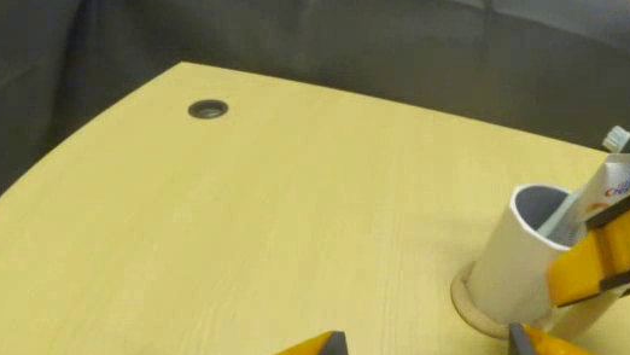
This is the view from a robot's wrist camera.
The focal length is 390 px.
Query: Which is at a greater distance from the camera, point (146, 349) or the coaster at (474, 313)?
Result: The coaster at (474, 313) lies farther out.
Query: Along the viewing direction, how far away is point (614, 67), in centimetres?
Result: About 58.3 centimetres.
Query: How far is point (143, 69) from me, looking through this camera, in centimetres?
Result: Looks like 92.3 centimetres.
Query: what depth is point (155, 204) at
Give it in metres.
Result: It's about 0.400 metres away.
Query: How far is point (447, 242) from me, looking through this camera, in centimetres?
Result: It's about 38.2 centimetres away.
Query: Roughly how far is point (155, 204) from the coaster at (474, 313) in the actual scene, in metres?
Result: About 0.343 metres, straight-line.
